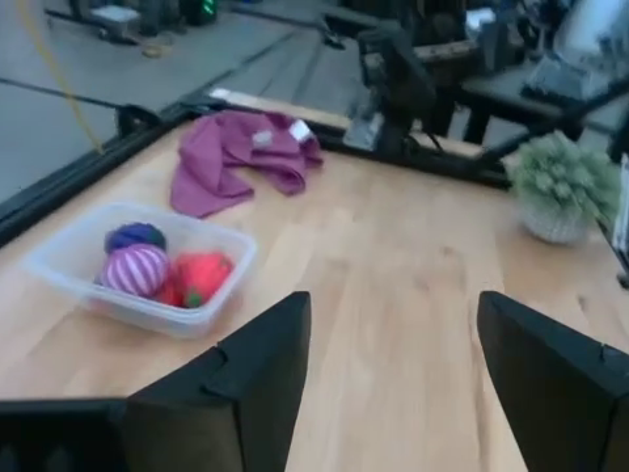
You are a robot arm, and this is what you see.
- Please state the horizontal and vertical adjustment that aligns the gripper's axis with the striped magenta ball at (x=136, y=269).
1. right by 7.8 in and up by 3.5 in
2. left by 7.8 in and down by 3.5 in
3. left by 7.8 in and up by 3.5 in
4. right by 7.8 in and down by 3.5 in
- 2.
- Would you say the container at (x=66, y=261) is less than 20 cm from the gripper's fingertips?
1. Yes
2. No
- 2.
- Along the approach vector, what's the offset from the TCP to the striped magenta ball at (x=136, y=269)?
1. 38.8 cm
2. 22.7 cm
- 2.
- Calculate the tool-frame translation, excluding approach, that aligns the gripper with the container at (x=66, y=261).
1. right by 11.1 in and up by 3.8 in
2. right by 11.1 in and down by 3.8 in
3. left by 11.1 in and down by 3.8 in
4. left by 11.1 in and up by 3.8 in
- 3.
